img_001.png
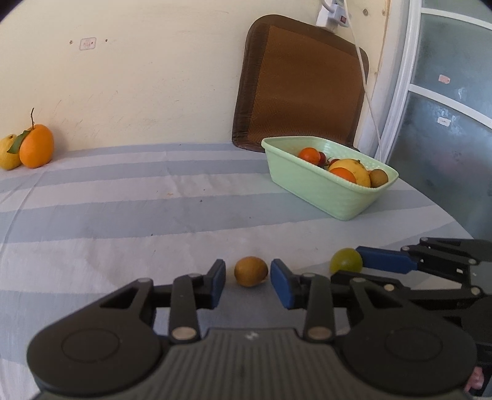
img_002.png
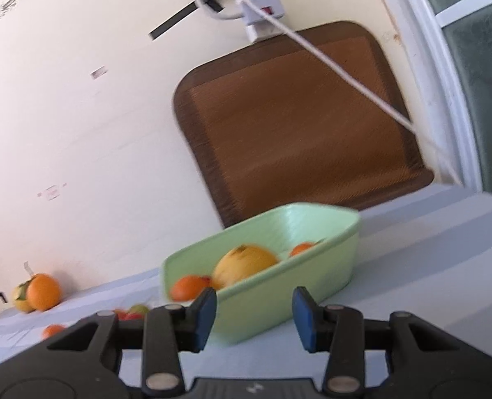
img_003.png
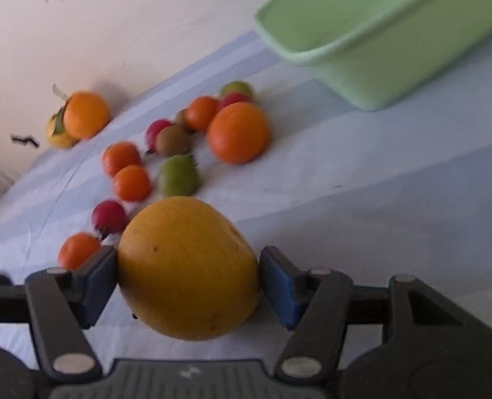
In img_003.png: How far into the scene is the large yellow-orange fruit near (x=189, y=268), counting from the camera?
11.8 centimetres from the camera.
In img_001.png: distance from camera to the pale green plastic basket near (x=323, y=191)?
About 25.5 centimetres.
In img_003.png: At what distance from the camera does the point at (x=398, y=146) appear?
16.7 centimetres from the camera.
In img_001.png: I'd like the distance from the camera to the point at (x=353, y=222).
I'd say 26.6 centimetres.
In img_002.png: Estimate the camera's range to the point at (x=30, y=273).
Approximately 60.1 centimetres.
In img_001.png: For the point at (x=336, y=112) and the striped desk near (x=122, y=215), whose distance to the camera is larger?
The more distant is the point at (x=336, y=112).
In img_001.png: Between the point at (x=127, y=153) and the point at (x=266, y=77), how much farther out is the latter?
The point at (x=266, y=77) sits 6.8 centimetres further back.
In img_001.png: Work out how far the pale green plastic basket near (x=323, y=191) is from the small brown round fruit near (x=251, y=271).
About 14.7 centimetres apart.
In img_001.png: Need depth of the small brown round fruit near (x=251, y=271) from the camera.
Looks like 15.2 centimetres.
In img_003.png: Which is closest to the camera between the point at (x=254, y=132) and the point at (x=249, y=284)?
Closer: the point at (x=249, y=284)
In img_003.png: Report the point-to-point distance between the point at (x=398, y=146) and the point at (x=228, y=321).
Approximately 10.8 centimetres.
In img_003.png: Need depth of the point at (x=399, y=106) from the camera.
It's roughly 18.3 centimetres from the lens.
